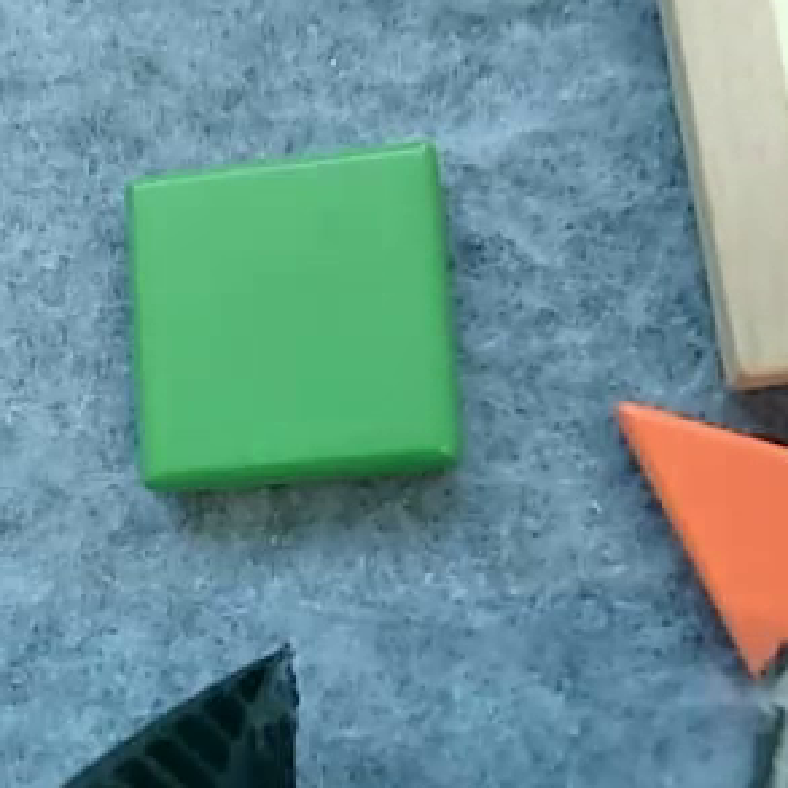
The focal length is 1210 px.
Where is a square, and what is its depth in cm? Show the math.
Position in the image: (294, 316)
Edge pixels: (277, 160), (305, 479)
Size in the image = sqrt((305 - 277)^2 + (479 - 160)^2) = 320 px
Real size: about 3.5 cm
Distance = focal length * real size / size in the image = 1210 * 3.5 / 320 = 13.2 cm
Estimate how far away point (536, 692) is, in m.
0.131
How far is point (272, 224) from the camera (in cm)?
13.0
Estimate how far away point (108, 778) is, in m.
0.106
